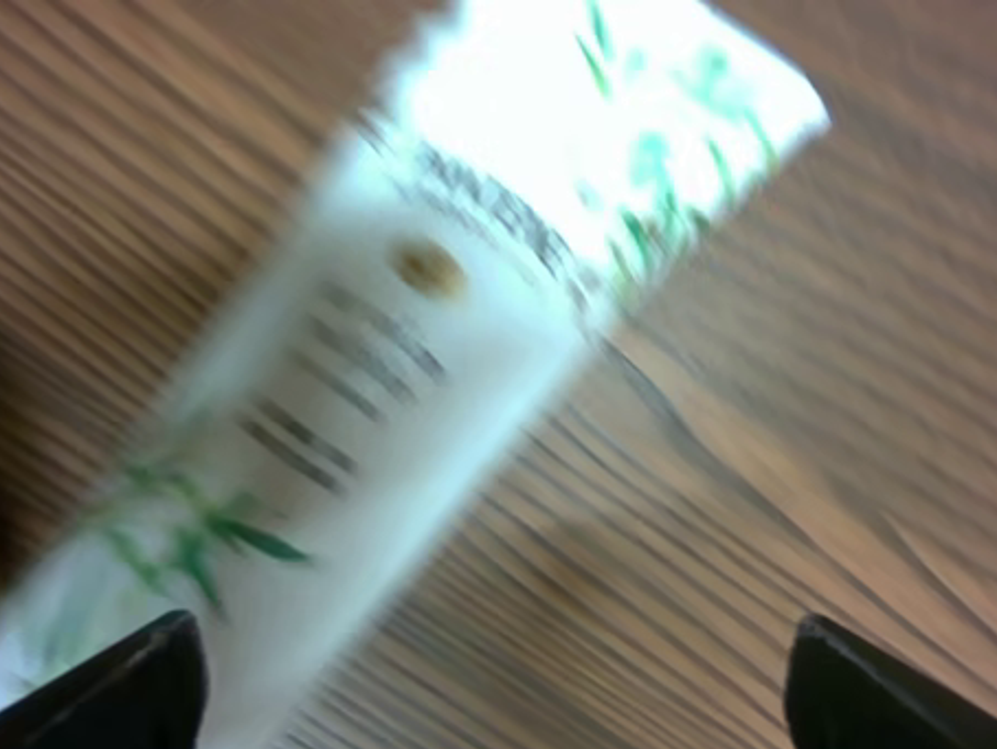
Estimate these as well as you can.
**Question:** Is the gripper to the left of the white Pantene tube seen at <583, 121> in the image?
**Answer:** Yes

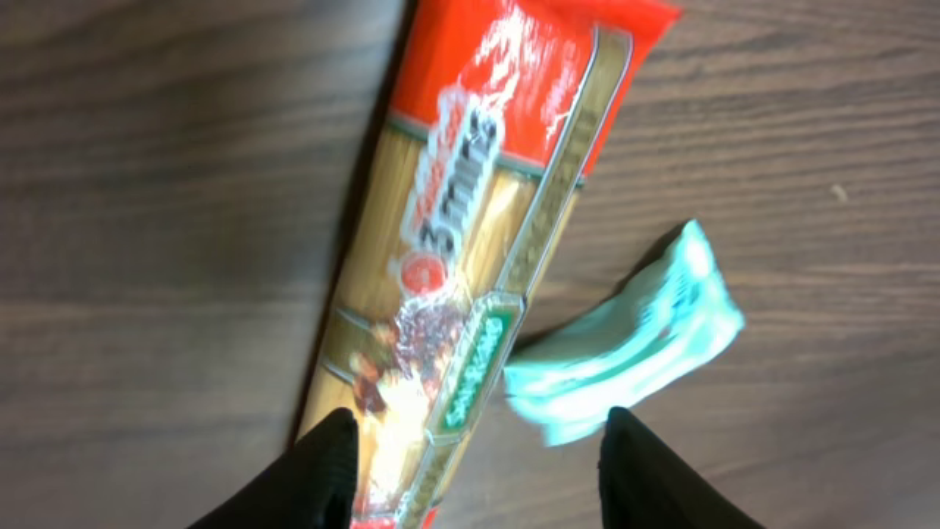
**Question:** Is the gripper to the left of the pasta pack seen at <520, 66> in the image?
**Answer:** Yes

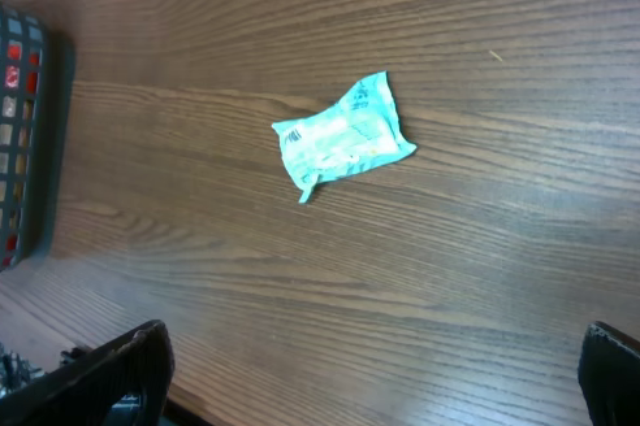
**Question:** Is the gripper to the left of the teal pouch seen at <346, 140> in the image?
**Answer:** No

